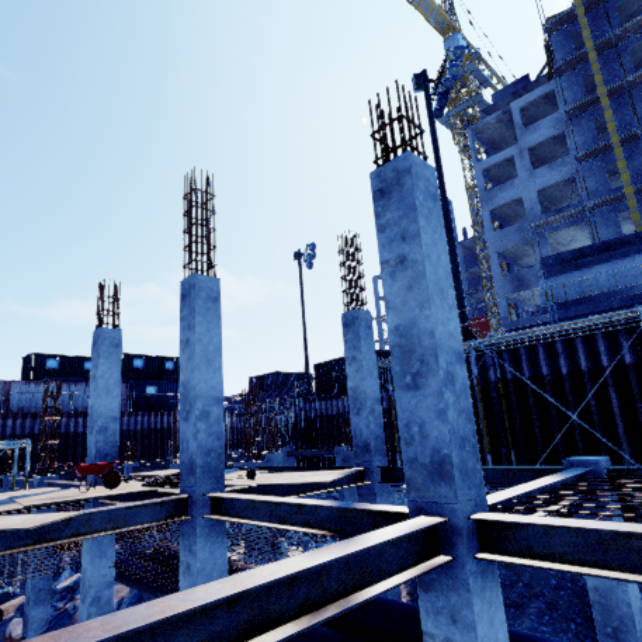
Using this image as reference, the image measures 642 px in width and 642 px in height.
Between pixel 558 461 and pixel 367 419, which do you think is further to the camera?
pixel 558 461

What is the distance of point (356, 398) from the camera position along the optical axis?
1199 centimetres

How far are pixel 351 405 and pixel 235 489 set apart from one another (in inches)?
174

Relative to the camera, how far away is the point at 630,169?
33307 mm

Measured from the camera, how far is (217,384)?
8609 millimetres

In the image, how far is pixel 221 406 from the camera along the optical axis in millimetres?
8565

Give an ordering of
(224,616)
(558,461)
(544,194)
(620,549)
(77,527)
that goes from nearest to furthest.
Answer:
(224,616) → (620,549) → (77,527) → (558,461) → (544,194)

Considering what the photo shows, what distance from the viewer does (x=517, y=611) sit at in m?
10.4

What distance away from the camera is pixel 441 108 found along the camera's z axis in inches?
750

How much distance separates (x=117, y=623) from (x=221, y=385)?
6.37m

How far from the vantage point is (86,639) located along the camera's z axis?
218 cm

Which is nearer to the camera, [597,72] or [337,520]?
[337,520]

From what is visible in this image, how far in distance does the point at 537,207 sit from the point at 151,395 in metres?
34.8

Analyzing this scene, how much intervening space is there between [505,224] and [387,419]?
26.9 meters

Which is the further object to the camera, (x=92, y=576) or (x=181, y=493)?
(x=92, y=576)

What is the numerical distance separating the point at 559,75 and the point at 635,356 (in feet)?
115

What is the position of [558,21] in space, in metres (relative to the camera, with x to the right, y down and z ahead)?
(19.02, -24.07, 37.05)

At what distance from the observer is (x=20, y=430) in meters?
26.6

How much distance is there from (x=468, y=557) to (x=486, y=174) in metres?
44.4

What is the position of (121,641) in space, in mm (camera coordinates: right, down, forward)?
(-1073, 1717, 2362)

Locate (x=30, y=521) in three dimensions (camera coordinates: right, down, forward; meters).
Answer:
(-3.92, 2.71, 5.88)

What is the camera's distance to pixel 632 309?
10.4m

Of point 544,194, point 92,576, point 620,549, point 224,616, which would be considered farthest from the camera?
point 544,194
